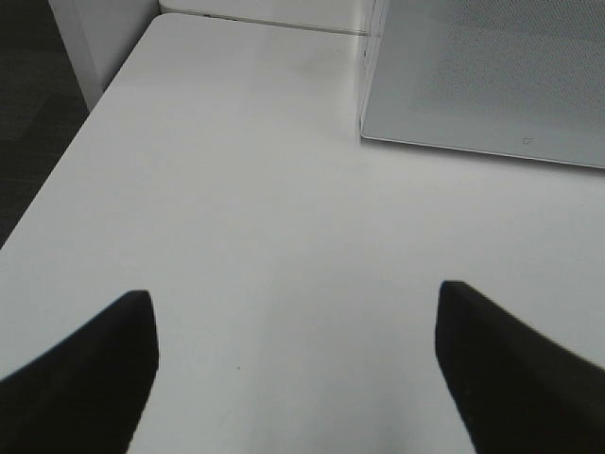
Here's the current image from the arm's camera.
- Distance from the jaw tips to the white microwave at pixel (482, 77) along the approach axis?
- The gripper's remaining advance to be level with the white microwave at pixel (482, 77) is 35.6 cm.
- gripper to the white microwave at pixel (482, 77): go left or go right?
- For alignment with the white microwave at pixel (482, 77), the direction of travel is right.
